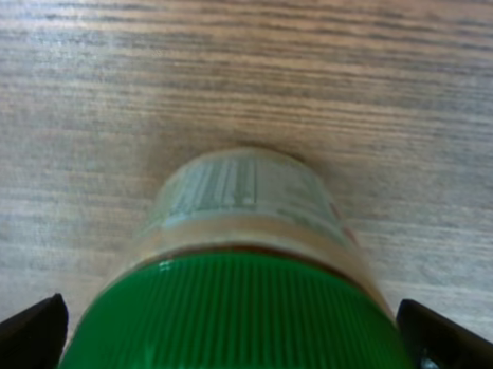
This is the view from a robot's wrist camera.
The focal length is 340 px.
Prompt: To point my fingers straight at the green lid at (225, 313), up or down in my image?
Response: Up.

